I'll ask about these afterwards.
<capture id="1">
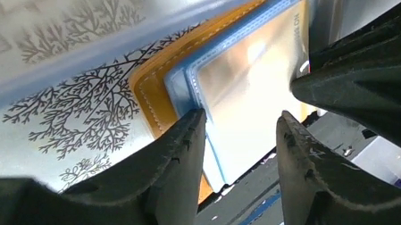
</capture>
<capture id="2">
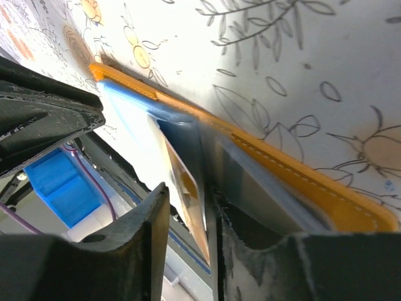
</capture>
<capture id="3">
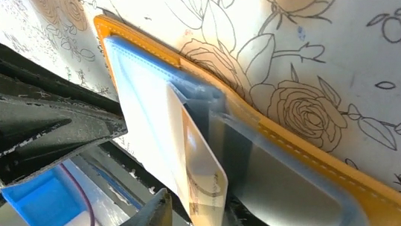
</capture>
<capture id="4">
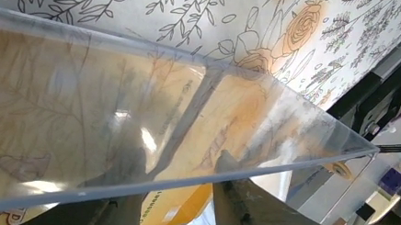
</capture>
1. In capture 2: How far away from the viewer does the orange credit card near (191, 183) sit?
13.9 centimeters or so.
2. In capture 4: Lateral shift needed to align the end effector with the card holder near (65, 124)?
It comes to 3.4 centimeters to the left.
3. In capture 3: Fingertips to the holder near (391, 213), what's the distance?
Around 8.0 centimeters, I'd say.
